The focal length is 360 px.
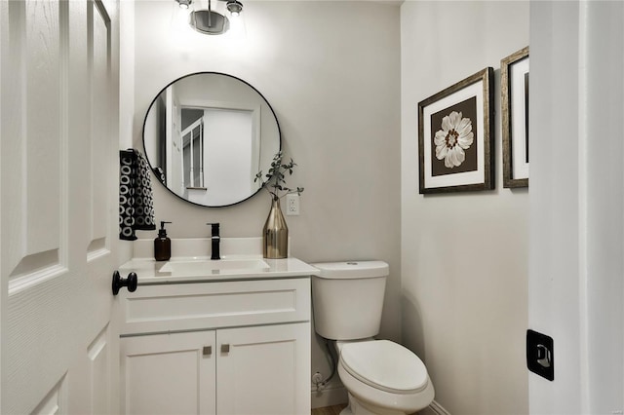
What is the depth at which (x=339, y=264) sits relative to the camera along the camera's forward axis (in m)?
2.02

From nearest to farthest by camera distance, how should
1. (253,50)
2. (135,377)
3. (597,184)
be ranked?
(597,184) → (135,377) → (253,50)

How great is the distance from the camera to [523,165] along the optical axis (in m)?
1.36

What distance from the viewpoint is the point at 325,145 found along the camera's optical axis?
2146mm

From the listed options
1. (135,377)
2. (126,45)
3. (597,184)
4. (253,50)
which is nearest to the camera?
(597,184)

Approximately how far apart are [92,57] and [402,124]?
5.95ft

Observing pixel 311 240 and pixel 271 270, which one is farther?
pixel 311 240

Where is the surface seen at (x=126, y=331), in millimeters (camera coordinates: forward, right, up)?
(1396, -714, -478)

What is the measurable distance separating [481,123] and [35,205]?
1596mm

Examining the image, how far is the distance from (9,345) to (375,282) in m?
1.66

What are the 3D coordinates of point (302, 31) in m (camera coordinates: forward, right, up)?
(2.12, -0.05, 1.03)

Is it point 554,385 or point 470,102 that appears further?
point 470,102

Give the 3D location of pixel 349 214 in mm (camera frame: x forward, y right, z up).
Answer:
(2178, 225, -44)

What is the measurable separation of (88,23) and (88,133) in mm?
226

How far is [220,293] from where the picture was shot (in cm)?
149

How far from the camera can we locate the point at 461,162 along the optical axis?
1706 mm

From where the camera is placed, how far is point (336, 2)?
2174 millimetres

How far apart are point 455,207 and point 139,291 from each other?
145 centimetres

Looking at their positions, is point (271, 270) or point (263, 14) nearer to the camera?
point (271, 270)

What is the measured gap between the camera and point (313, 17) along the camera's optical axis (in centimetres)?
213

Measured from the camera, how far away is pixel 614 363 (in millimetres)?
377

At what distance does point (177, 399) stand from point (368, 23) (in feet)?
7.28

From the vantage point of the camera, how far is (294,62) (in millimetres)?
2107
